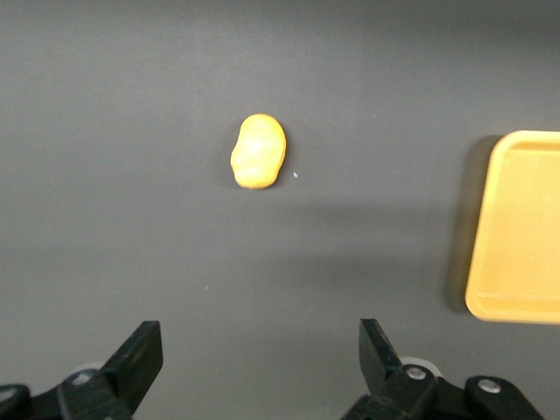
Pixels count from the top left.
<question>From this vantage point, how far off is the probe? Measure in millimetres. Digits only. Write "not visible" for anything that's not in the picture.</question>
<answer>not visible</answer>
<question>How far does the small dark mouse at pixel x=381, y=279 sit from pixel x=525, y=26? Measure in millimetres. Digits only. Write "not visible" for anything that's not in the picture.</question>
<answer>not visible</answer>
